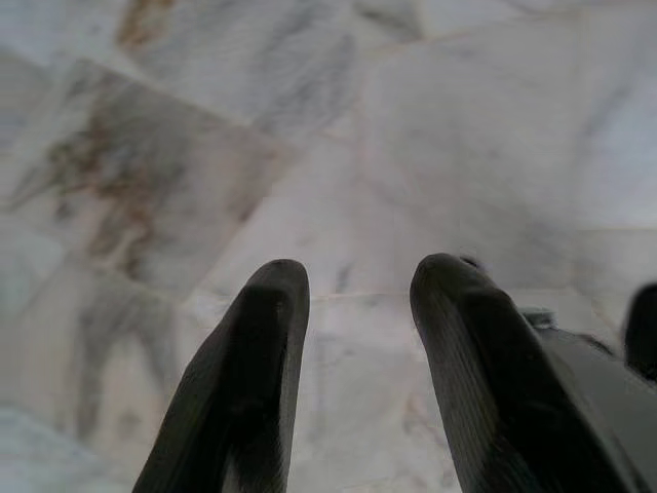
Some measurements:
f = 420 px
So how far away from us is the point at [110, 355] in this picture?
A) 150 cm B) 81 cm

B

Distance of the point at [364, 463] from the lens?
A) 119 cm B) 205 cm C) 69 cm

C

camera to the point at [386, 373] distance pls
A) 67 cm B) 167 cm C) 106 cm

A

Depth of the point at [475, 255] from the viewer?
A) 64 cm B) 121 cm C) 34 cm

A

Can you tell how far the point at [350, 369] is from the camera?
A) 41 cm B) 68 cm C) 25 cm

B

